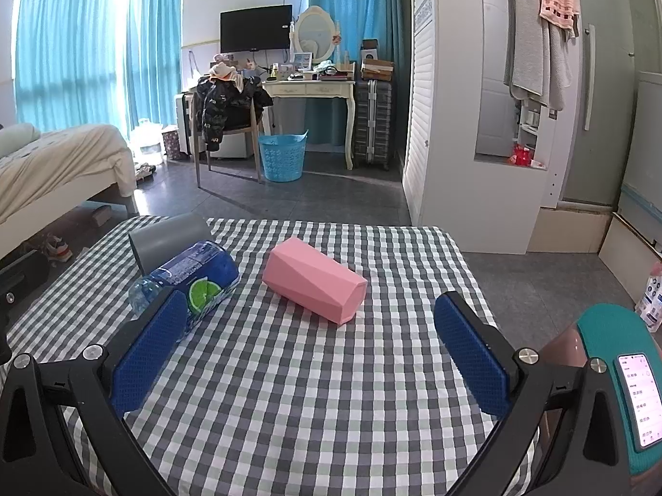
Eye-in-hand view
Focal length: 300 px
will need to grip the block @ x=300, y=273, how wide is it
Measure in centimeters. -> About 5.7 cm, judging by the image.
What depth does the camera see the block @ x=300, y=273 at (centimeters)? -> Around 28.9 cm.
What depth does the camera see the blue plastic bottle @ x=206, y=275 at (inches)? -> It's roughly 10.8 in from the lens.
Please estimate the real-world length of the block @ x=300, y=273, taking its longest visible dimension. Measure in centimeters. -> Probably 10.5 cm.
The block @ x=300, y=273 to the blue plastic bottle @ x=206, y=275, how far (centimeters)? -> It comes to 9.4 cm.
